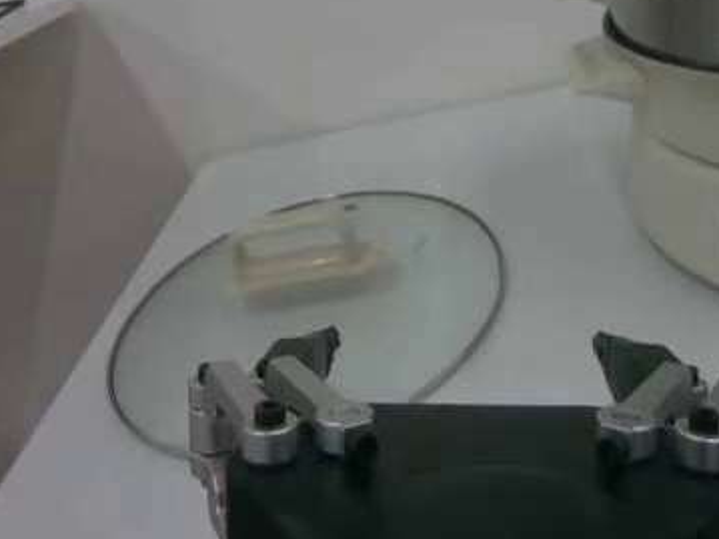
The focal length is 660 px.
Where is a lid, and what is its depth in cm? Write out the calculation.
Pixel: (375, 263)
Edges: (110, 361), (504, 266)
Apparent size = sqrt((504 - 110)^2 + (361 - 266)^2) = 405 px
Physical size ≈ 28.3 cm
Distance from the camera = focal length * physical size / apparent size = 660 * 28.3 / 405 = 46.1 cm
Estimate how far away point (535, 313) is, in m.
0.42
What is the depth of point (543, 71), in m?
0.73
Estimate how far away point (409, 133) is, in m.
0.70
